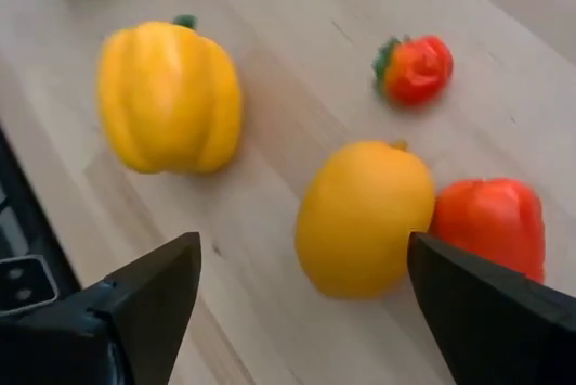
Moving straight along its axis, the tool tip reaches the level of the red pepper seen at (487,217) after 3 cm.
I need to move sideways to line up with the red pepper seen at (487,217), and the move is 7 cm right.
